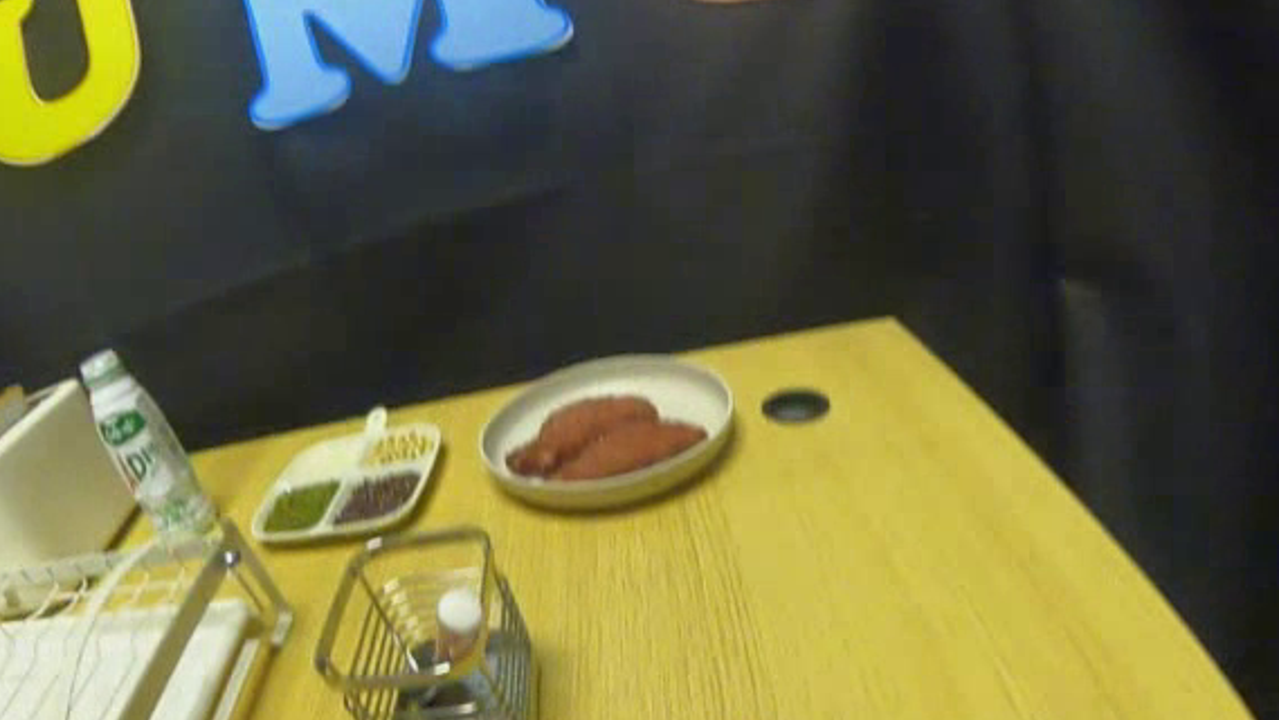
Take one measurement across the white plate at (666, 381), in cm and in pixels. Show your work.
Actual size ≈ 20.0 cm
Opposite edges: (486, 463), (731, 402)
Apparent size = √((731 - 486)² + (463 - 402)²) = 252 px
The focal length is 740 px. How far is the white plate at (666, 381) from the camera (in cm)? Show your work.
Distance = focal length × actual size / apparent size = 740 × 20.0 / 252 = 58.7 cm
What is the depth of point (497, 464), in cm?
56.5
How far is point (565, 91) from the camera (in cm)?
62.4
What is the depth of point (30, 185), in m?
0.610
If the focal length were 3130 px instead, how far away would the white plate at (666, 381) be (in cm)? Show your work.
Distance = focal length × actual size / apparent size = 3130 × 20.0 / 252 = 248.4 cm
